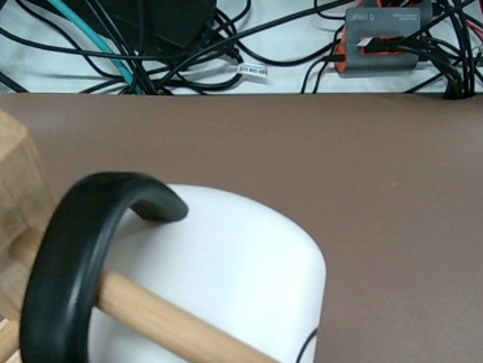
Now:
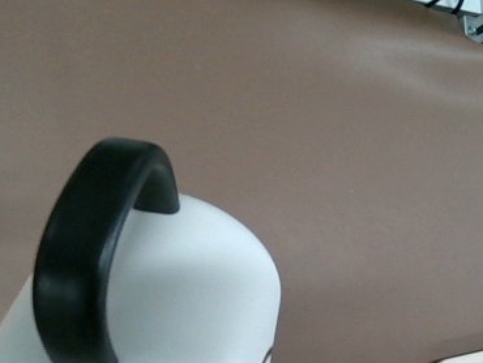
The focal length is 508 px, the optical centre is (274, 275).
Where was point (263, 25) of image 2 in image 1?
[440, 138]
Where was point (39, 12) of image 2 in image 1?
[254, 160]
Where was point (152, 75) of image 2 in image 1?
[353, 198]
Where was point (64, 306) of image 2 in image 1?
on the gripper
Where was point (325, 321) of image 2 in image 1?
out of view
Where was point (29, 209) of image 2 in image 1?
hidden
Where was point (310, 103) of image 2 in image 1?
out of view
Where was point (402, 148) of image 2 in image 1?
out of view
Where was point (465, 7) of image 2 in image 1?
out of view
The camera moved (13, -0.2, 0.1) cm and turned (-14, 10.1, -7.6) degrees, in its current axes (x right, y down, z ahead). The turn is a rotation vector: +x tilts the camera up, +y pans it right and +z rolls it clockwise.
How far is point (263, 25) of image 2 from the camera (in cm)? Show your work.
Same point in image 1: (440, 138)
Lens distortion: small
Corrected for the turn = (440, 138) rotated by (14, -10.1, 7.6) degrees = (382, 22)
Parallax in x = 382 - 263 = 119 px
Pixels from centre = 382 - 274 = 108 px
Depth = (focal length * move right - pixels from centre * move ahead) / parallax = (508 * 13 - 108 * 0.1) / 119 = (6604 - 10.8) / 119 = 6593.2 / 119 = 55.4 cm
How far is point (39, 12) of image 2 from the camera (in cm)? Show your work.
Same point in image 1: (254, 160)
Lens distortion: small
Corrected for the turn = (254, 160) rotated by (14, -10.1, 7.6) degrees = (183, 6)
Parallax in x = 183 - 39 = 144 px
Pixels from centre = 183 - 274 = -91 px
Depth = (focal length * move right - pixels from centre * move ahead) / parallax = (508 * 13 - (-91) * 0.1) / 144 = (6604 - (-9.1)) / 144 = 6613.1 / 144 = 45.9 cm
